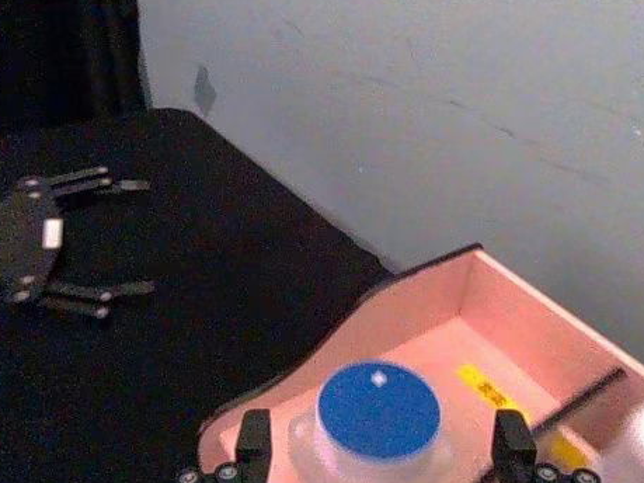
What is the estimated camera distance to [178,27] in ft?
2.531

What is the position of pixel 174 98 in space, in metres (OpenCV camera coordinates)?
(-0.226, -0.220, 0.871)

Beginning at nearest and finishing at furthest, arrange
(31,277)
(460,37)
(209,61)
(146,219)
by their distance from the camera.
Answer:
(31,277) → (460,37) → (146,219) → (209,61)

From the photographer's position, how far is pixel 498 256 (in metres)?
0.423

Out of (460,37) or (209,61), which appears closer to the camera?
(460,37)

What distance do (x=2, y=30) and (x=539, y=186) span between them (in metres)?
0.800

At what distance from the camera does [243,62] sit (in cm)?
65.7

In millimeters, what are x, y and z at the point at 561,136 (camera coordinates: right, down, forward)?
(153, -67, 343)

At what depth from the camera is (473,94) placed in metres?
0.392

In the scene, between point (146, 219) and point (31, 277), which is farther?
point (146, 219)

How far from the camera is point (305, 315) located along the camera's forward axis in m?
0.481

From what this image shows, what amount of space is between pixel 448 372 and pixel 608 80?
192 millimetres

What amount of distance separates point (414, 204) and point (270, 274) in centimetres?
15.0

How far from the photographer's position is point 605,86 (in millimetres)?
309

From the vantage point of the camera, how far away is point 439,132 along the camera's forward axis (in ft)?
1.417

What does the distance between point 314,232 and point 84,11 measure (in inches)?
20.96

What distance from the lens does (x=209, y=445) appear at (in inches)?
11.16
